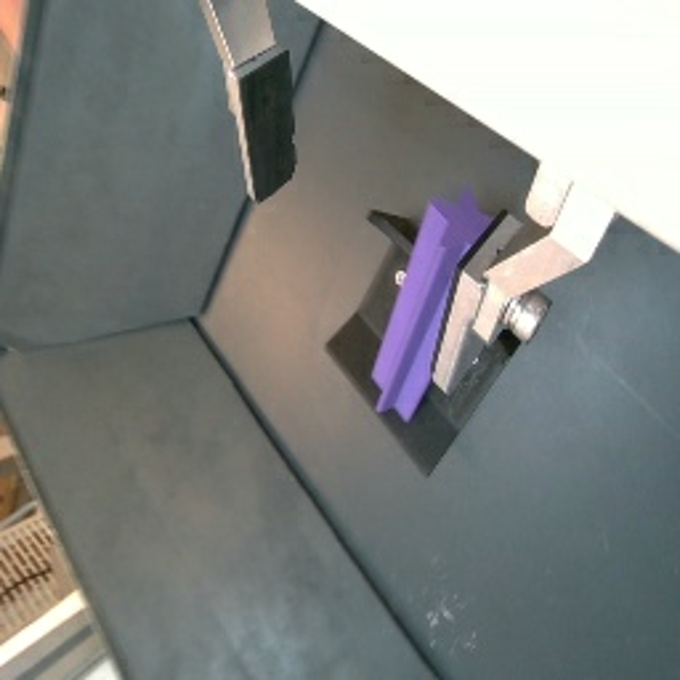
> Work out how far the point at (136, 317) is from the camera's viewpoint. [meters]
Approx. 0.479 meters.
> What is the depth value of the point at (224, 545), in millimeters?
Approx. 407 millimeters.
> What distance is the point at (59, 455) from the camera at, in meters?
Approx. 0.436 meters.
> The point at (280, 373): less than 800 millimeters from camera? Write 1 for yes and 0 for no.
1
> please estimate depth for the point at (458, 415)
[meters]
Approx. 0.341 meters.
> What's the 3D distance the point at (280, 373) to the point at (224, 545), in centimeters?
Approx. 14.0 centimeters.
